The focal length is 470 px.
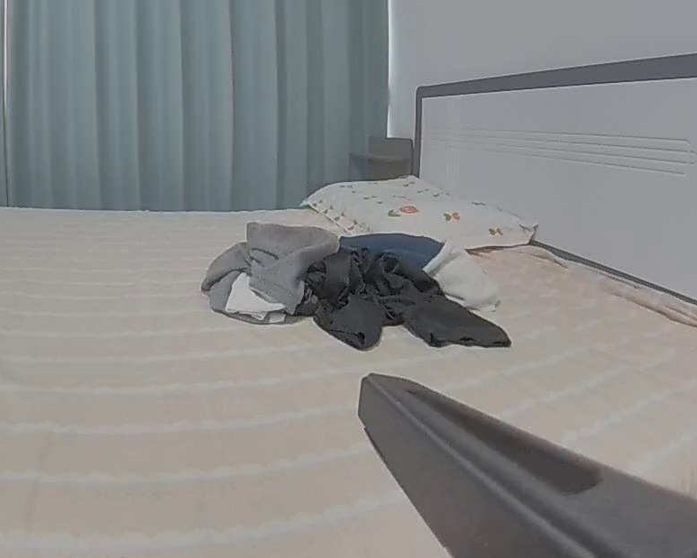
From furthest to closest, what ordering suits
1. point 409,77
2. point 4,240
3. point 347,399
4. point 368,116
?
point 368,116 > point 409,77 > point 4,240 > point 347,399

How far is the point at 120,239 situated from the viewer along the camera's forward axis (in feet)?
3.740

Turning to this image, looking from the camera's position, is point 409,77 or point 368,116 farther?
point 368,116

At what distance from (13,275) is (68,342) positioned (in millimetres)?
333

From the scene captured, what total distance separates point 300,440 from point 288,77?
1.713m

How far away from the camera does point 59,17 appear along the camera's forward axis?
4.703 feet

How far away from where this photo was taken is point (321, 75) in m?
1.937

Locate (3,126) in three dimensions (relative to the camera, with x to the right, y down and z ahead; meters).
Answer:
(-1.387, -0.592, 1.486)

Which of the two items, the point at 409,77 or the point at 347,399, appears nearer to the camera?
the point at 347,399

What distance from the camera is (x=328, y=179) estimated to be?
211.9cm

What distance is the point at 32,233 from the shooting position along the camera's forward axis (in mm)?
1084

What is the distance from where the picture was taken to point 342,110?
6.650 ft

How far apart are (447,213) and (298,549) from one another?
3.331 ft

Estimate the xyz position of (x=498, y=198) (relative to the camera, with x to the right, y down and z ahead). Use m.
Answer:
(0.439, -0.213, 1.418)

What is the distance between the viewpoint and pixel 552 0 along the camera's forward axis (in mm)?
1111

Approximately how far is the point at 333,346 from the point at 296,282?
127 millimetres

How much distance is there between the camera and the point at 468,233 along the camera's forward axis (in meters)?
1.259

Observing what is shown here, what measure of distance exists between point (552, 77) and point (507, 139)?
230mm

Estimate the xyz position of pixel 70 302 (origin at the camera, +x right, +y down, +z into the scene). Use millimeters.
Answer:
(-462, 60, 716)

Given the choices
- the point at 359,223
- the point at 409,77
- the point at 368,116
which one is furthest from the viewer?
the point at 368,116

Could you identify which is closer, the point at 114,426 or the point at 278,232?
the point at 114,426

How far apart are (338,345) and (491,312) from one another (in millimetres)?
320

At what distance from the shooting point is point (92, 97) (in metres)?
1.596
